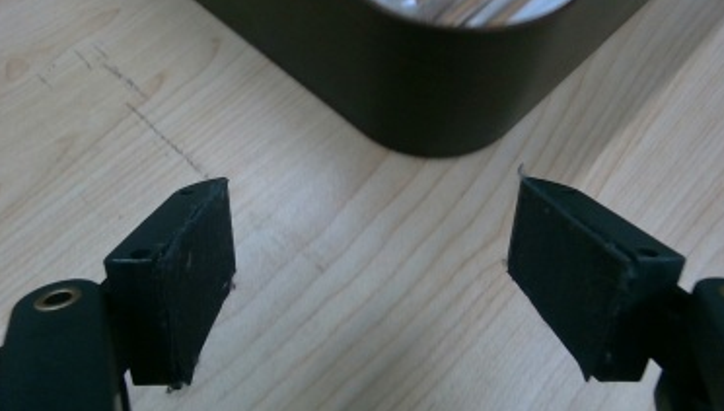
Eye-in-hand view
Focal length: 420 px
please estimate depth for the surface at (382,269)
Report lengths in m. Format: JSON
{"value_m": 0.153}
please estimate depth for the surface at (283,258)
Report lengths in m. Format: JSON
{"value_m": 0.155}
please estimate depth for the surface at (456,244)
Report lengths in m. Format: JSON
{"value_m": 0.158}
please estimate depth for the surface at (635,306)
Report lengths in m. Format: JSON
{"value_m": 0.072}
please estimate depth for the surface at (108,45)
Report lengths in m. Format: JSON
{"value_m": 0.206}
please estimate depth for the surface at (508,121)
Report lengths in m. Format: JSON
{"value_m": 0.170}
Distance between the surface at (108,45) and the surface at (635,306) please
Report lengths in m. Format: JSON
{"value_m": 0.238}
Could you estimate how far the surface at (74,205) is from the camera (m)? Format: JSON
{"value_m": 0.164}
